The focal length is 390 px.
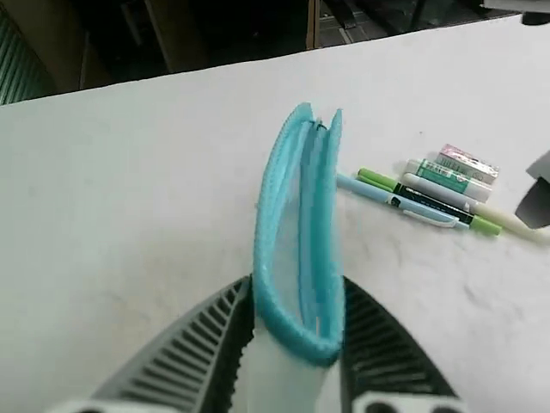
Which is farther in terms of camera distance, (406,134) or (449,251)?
(406,134)

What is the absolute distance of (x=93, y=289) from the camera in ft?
1.108

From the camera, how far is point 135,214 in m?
0.383

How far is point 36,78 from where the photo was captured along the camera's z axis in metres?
1.089

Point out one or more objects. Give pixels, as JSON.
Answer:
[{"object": "blue-edged clear pouch", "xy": [298, 216]}]

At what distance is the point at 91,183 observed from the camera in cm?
40.7

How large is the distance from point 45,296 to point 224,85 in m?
0.309

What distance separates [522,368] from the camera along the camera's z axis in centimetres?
29.1

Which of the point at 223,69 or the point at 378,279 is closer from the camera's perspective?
the point at 378,279

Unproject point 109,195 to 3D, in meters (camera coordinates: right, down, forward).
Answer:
(-0.170, -0.013, 0.397)

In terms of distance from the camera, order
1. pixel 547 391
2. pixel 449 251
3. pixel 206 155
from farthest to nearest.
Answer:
pixel 206 155 > pixel 449 251 > pixel 547 391

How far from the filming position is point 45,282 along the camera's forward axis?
0.343m

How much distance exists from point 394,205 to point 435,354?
13.7 cm

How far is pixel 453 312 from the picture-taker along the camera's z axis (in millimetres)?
317

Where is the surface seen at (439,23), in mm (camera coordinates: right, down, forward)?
(766, -865, 1829)

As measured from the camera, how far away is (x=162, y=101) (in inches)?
18.81

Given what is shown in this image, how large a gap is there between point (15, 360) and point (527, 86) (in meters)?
0.598

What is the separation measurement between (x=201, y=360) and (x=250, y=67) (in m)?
0.473
